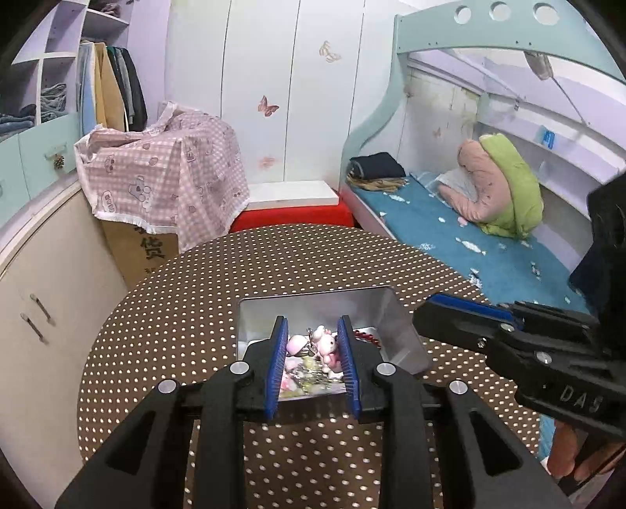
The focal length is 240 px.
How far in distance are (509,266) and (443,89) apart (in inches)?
52.33

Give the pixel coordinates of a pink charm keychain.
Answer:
[326, 346]

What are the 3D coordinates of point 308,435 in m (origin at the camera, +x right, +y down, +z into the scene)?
(-0.005, 0.148, 0.171)

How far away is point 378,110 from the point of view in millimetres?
1316

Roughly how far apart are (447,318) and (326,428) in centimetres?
14.8

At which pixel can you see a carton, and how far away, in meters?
(140, 251), 0.800 meters

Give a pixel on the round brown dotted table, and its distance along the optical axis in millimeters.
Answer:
(176, 313), 262 millimeters

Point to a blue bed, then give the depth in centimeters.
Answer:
(469, 234), 107.8 centimeters

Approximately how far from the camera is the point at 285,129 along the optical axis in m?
1.319

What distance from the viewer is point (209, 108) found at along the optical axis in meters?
1.106

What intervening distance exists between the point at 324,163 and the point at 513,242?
1.312 m

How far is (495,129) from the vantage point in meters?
1.247

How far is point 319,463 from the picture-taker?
0.493 ft

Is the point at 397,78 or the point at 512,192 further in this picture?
the point at 397,78

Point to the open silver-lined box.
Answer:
[398, 325]

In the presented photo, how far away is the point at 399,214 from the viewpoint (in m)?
1.161

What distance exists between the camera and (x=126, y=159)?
0.563 metres

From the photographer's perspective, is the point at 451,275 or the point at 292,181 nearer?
the point at 451,275

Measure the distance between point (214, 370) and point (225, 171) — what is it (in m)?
1.031

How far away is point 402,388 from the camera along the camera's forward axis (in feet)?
0.220

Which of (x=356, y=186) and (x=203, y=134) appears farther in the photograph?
(x=356, y=186)

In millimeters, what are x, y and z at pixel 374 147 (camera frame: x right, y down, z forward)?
(403, -785, 1480)
